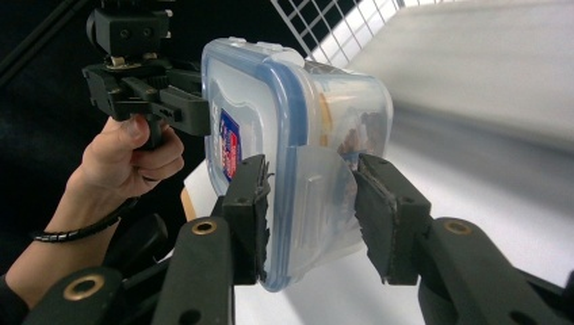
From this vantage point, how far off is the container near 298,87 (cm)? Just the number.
8.7
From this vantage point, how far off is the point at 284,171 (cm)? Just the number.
8.9
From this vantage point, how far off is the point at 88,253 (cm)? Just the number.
32.6
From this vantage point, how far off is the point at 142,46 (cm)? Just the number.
23.9
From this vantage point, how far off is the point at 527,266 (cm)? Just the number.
17.0
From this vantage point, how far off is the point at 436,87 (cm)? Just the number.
27.6
